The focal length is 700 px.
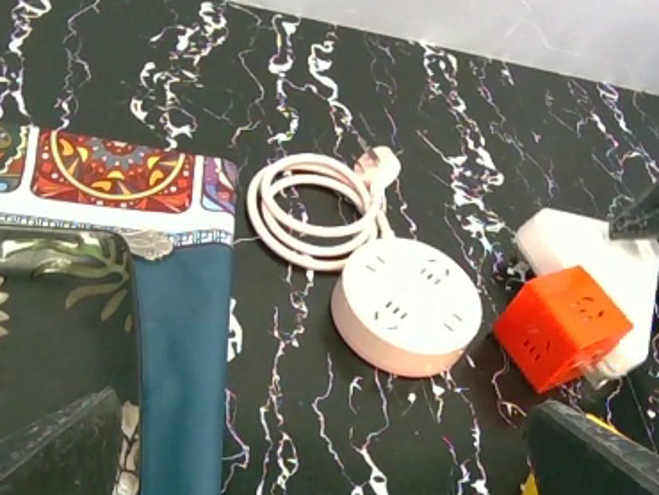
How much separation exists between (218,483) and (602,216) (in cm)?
44.8

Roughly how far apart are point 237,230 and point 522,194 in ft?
0.895

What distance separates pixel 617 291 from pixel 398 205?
0.597 feet

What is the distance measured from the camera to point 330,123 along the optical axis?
0.625m

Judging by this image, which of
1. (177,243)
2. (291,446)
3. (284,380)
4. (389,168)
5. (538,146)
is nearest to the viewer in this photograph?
(291,446)

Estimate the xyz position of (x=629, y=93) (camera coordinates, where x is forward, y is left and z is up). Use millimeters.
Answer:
(825, -351, 179)

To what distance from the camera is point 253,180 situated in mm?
533

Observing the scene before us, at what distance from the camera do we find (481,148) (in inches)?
26.11

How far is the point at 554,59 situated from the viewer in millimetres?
800

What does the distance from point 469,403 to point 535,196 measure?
0.250 m

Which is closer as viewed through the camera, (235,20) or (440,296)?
(440,296)

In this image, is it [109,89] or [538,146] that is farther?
[538,146]

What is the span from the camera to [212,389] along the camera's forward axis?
400 mm

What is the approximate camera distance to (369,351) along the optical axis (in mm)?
444

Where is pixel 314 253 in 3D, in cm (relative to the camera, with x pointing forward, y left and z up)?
(50.4, 1.1, -0.5)

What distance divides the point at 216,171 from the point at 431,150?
0.214 meters

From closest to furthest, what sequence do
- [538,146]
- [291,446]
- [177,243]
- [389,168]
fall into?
[291,446], [177,243], [389,168], [538,146]

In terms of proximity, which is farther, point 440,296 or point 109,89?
point 109,89

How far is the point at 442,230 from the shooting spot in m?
0.568

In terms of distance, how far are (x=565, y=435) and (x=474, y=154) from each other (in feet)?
1.802

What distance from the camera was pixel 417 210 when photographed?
1.887 feet

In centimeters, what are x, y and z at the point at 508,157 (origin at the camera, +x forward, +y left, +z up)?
(66.4, -16.9, 8.4)

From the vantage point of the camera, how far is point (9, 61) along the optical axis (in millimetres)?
565
